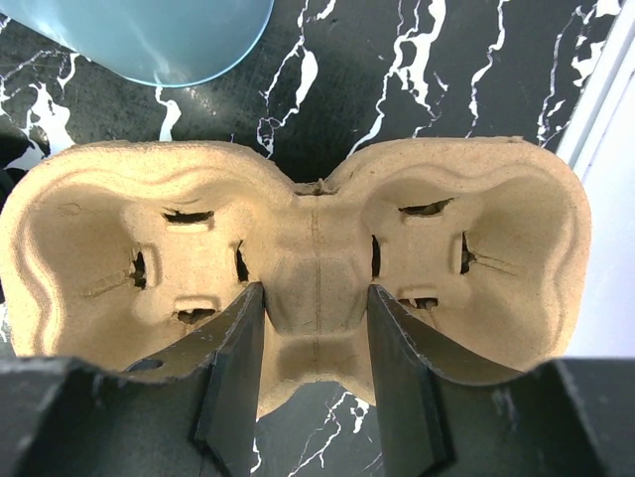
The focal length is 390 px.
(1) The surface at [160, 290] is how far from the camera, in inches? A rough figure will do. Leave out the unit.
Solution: 7
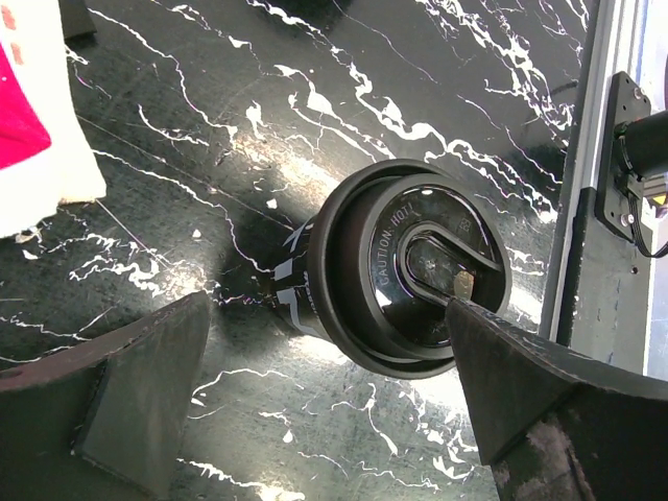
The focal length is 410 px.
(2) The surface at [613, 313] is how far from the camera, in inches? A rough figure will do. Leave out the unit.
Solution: 16
